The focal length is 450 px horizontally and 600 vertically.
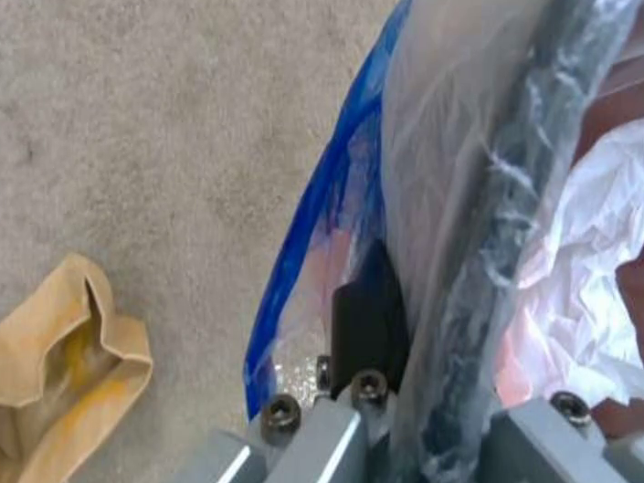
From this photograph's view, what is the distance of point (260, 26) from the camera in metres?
0.49

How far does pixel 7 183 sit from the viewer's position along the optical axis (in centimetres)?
42.1

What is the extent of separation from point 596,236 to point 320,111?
0.37 meters

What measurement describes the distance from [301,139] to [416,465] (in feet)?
1.42

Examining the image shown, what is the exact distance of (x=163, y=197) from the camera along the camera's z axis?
459 mm

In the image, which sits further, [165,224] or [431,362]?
[165,224]

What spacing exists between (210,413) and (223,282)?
0.10m

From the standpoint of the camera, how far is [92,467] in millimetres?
424

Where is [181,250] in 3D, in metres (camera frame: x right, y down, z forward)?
(-0.141, 0.008, 0.459)

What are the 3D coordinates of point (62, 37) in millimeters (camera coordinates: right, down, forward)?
(-244, -143, 441)

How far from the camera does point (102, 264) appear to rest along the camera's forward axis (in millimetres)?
440

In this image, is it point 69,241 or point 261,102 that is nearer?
point 69,241

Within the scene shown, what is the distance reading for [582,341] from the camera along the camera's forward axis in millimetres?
171

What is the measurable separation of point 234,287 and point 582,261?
1.171ft

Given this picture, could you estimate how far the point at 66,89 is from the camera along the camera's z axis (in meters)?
0.44

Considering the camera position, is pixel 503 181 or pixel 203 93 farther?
pixel 203 93

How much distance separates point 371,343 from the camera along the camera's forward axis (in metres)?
0.11

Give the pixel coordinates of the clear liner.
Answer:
[459, 129]
